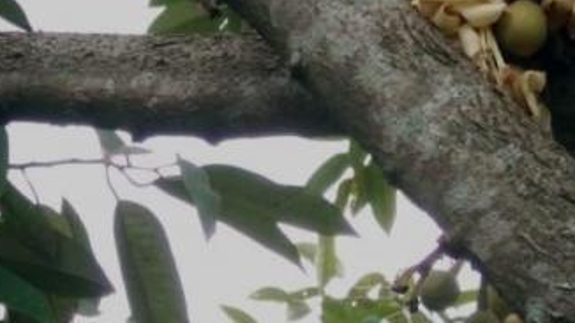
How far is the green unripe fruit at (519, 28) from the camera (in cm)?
232.8
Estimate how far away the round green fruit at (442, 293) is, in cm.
246.9
